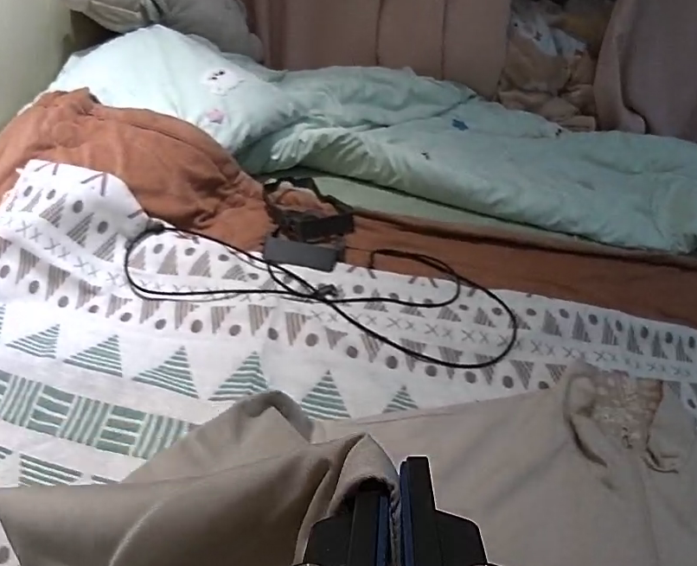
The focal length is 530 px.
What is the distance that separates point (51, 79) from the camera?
0.85 m

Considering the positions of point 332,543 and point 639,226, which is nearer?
point 332,543

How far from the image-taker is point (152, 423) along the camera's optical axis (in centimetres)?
44.8

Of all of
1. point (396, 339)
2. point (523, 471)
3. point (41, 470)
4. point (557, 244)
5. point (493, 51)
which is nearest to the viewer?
point (41, 470)

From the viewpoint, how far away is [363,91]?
1.07 meters

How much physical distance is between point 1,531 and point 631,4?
56.85 inches

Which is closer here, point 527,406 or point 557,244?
point 527,406

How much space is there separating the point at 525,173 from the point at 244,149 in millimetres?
520

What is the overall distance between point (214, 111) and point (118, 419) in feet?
1.71

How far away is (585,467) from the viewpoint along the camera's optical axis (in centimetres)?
45.8

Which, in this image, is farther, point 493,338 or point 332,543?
point 493,338

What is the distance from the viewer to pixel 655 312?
2.299 ft

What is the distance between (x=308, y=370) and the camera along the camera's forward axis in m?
0.53

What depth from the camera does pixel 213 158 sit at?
0.75 metres

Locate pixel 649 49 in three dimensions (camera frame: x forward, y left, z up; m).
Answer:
(1.082, -0.731, 0.606)

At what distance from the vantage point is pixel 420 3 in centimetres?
111.4

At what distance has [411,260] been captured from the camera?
719 millimetres

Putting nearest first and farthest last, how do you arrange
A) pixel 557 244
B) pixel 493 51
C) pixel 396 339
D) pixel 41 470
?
pixel 41 470, pixel 396 339, pixel 557 244, pixel 493 51

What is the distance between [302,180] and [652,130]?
978 mm

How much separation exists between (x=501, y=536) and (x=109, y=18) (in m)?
1.02

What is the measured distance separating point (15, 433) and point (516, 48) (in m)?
1.22

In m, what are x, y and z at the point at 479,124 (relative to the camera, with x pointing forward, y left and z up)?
(1.138, -0.289, 0.362)

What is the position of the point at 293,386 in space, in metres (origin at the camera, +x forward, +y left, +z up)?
(0.509, 0.054, -0.101)
